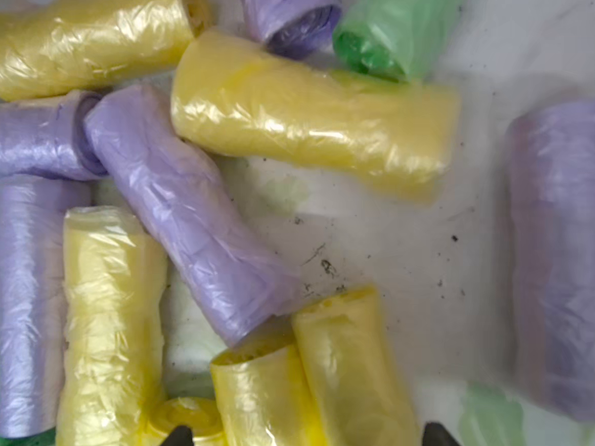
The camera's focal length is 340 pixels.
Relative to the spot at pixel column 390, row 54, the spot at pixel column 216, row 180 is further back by 0.022 meters.
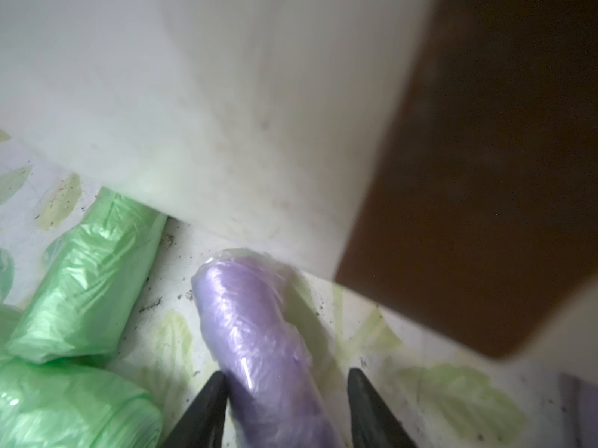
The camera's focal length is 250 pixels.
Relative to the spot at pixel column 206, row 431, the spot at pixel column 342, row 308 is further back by 0.063 meters.
